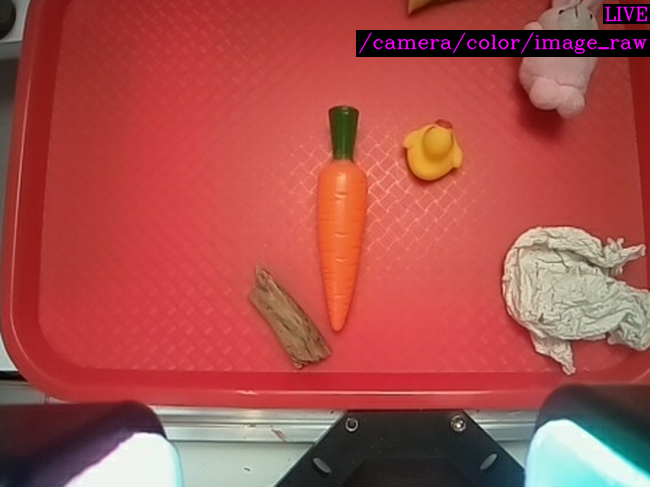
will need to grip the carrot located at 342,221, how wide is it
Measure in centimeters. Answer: around 2.8 cm
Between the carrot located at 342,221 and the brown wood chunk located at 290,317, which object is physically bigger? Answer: the carrot
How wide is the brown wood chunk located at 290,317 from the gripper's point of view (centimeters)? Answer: around 2.1 cm
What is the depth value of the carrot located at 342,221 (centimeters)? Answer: around 27.6 cm
